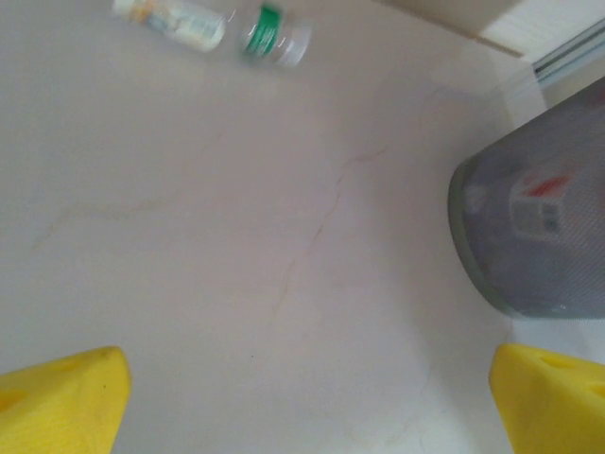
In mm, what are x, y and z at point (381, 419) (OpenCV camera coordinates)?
(64, 157, 300)

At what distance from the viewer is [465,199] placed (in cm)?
39.3

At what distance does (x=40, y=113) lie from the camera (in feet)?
0.79

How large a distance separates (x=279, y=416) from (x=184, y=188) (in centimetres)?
17.7

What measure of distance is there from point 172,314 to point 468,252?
30.6 centimetres

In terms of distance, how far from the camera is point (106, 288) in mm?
230

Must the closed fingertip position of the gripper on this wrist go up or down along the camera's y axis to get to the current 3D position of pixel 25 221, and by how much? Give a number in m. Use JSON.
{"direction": "up", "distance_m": 0.038}

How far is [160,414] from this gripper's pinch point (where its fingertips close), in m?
0.18

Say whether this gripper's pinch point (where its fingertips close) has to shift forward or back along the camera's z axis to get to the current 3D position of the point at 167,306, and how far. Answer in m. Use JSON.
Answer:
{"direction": "forward", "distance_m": 0.151}

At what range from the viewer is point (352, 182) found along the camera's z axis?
1.176 ft

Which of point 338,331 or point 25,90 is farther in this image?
point 338,331

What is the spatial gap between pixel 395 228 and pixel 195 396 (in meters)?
0.23

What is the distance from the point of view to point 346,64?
0.40 m

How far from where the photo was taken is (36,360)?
0.20 meters

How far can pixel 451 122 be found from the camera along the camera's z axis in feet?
1.55

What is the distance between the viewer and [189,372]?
0.24 meters

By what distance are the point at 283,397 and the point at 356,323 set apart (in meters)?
0.09

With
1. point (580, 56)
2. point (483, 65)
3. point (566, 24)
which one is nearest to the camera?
point (483, 65)

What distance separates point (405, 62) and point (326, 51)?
122 millimetres

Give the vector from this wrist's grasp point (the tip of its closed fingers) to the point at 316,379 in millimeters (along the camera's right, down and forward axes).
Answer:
(8, 82, 189)

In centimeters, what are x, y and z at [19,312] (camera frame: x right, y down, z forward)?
(-15.9, 4.8, 20.5)

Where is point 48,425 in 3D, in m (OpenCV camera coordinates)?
(-0.046, 0.036, 0.067)

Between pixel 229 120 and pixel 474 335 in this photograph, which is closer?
pixel 229 120

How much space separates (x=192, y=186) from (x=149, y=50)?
11.7cm

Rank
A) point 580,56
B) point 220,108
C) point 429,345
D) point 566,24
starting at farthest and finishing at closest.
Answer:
point 580,56, point 566,24, point 429,345, point 220,108

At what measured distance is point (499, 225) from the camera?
36.7cm

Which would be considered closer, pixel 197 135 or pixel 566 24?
pixel 197 135
